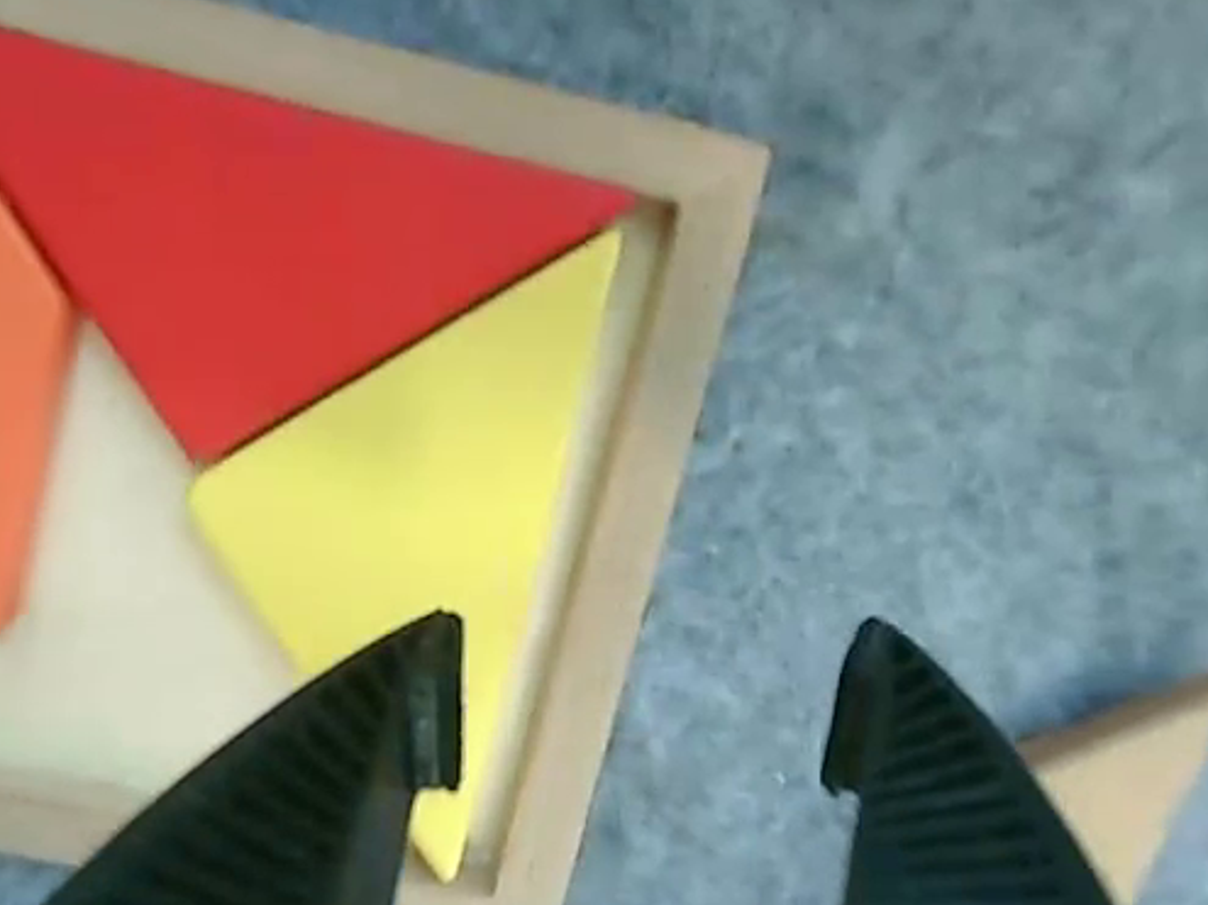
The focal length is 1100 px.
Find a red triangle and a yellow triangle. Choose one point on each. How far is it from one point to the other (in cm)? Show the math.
Red triangle: at (242, 220), depth ~ 14.1 cm
Yellow triangle: at (423, 489), depth ~ 14.8 cm
Difference across the image ~ 4.1 cm
Depth difference = 14.8 - 14.1 = 0.7 cm
Total distance = sqrt(difference across the image**2 + depth difference**2) = sqrt(4.1**2 + 0.7**2) = 4.2 cm
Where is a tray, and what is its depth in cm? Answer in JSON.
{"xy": [316, 79], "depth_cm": 13.9}
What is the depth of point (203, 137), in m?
0.140
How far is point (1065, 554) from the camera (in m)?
0.160
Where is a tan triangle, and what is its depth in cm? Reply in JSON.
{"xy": [1131, 769], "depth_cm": 15.7}
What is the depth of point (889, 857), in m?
0.088
